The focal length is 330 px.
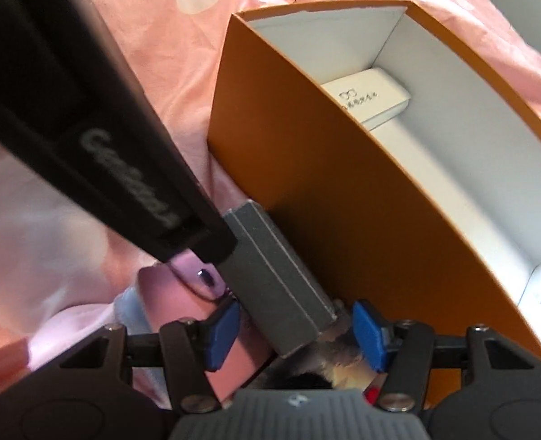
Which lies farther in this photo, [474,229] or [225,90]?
[474,229]

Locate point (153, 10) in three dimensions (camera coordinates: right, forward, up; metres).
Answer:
(-0.099, 0.225, 0.170)

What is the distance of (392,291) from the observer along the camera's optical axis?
0.18 m

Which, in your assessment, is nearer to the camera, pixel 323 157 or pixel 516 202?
pixel 323 157

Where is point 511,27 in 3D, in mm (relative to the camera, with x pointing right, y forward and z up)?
(697, 688, 582)

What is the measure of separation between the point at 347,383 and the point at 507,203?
25.3 cm

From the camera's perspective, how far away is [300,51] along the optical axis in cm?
23.4

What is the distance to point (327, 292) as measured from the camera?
0.23 meters

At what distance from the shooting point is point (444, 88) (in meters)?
0.29

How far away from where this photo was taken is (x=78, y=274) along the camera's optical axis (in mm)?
157

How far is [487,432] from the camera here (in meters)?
0.04

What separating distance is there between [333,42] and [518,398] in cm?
27.7

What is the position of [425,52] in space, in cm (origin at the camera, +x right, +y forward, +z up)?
(15.1, 28.2, 16.9)

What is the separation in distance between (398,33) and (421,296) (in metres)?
0.27

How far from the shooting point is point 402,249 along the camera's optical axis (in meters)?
0.15

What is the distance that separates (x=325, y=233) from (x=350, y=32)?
0.18 metres

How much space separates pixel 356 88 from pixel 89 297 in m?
0.28

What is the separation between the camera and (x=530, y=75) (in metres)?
0.35

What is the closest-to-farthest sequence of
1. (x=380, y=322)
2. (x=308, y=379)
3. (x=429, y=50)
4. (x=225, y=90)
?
(x=380, y=322), (x=308, y=379), (x=225, y=90), (x=429, y=50)

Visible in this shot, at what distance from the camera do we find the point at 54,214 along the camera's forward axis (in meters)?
0.15

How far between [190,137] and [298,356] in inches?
6.79

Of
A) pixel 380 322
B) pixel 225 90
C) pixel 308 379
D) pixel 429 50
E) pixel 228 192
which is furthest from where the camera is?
pixel 429 50

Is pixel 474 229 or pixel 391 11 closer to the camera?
pixel 391 11
